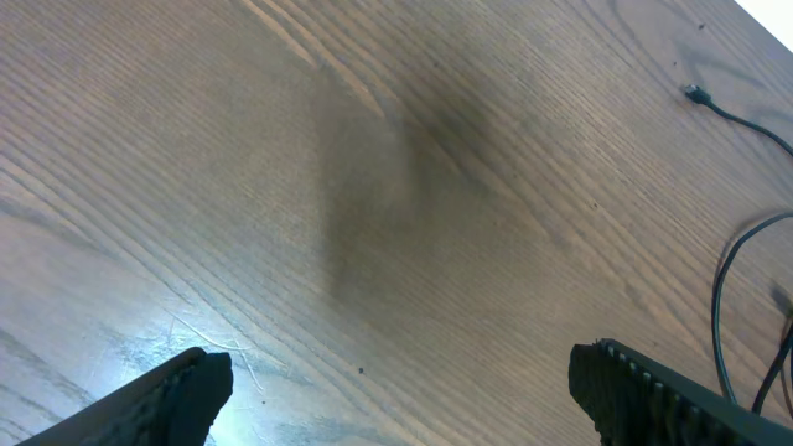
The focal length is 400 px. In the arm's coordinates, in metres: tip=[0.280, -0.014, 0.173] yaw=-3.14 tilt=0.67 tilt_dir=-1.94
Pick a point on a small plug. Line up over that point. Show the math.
Small plug: at (698, 94)
Going straight down, the gripper lands at: (322, 317)
Offset right in the image ≈ 0.342 m
Offset up in the image ≈ 0.204 m
Image right, in the arm's axes = (cos(yaw), sin(yaw)) = (cos(-3.14), sin(-3.14)) = (-1.000, -0.002)
Image up, in the arm's axes = (-sin(yaw), cos(yaw)) = (0.002, -1.000)
Move = offset right × image right + offset up × image up = 0.342 × (-1.000, -0.002) + 0.204 × (0.002, -1.000) = (-0.342, -0.205) m
New position = tip + move = (0.280, -0.014) + (-0.342, -0.205) = (-0.062, -0.219) m
Length of the move = √((-0.342)² + (-0.205)²) = 0.399 m
Lined up to begin with (within 0.02 m)? 0.399 ≥ 0.02, so no
